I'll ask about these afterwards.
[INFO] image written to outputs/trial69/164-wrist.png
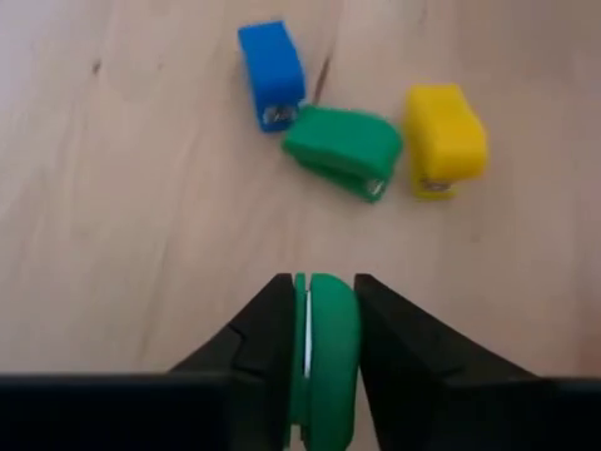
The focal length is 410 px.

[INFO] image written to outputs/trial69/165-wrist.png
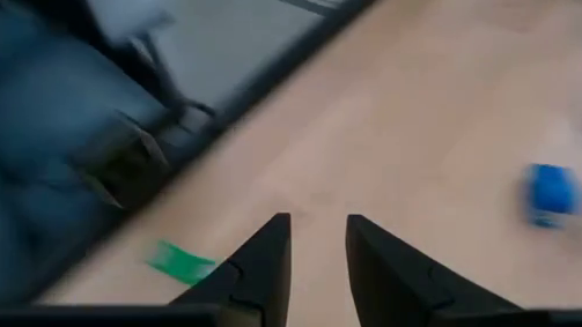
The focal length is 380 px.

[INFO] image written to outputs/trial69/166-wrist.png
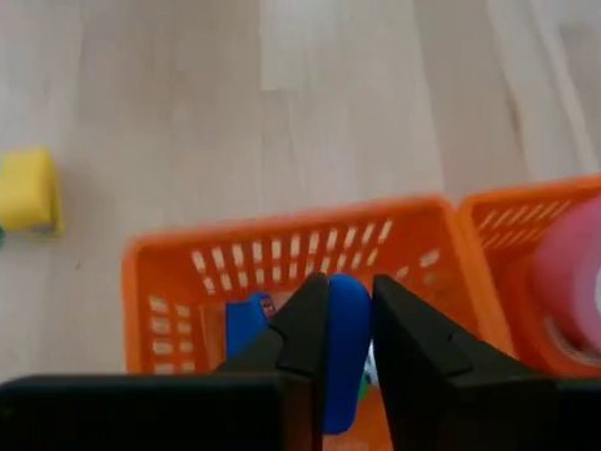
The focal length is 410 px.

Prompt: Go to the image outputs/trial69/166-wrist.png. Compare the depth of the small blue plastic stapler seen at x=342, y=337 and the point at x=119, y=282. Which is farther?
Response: The point at x=119, y=282 is farther.

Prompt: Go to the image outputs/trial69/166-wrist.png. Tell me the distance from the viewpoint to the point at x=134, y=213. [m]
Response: Roughly 0.191 m from the viewpoint.

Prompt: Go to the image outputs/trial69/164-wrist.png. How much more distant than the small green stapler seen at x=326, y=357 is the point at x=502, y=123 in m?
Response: That's about 0.074 m.

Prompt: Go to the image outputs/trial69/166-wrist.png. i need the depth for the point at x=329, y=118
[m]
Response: 0.216 m from the camera.

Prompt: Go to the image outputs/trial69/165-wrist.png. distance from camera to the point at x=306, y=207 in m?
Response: The point at x=306, y=207 sits about 0.248 m away.

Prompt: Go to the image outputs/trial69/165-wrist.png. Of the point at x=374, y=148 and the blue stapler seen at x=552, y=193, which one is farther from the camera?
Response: The point at x=374, y=148 is deeper.

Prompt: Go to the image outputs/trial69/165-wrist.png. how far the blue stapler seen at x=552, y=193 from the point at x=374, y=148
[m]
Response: 0.112 m or so.

